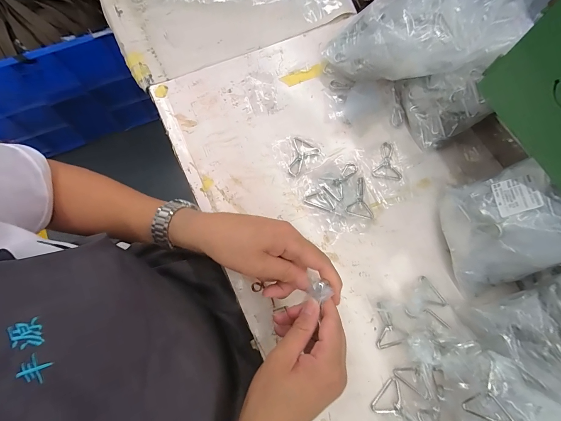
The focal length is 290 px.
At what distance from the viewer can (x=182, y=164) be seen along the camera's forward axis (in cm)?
44.8

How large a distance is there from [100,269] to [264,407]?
0.185 metres

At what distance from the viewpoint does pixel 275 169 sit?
1.480 feet

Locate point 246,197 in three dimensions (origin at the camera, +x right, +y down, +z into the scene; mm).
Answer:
(-52, -20, 434)

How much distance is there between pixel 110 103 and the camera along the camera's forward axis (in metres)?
1.137

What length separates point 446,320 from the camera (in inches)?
15.11

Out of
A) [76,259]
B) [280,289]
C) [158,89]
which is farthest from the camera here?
[158,89]

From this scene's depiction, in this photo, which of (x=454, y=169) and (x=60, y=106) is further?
(x=60, y=106)

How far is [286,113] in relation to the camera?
0.485 m

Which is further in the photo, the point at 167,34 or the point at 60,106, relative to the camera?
the point at 60,106

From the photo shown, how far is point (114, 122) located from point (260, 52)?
0.980 meters

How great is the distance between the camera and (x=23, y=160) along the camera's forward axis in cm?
30.5

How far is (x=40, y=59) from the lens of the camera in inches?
35.49

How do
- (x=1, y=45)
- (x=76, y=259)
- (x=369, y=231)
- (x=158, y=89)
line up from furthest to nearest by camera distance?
(x=1, y=45) > (x=158, y=89) > (x=369, y=231) > (x=76, y=259)

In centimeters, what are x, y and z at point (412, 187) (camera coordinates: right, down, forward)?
(20.8, -3.6, 45.5)

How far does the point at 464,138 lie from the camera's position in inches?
19.09

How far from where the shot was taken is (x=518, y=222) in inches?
12.47

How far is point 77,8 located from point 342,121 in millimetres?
1171

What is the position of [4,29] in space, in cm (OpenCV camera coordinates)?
(-99.2, -65.2, 103.5)

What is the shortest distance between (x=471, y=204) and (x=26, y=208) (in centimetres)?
51.2

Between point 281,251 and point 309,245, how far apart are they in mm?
32

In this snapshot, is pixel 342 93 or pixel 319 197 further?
pixel 342 93

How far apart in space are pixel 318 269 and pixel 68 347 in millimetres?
219
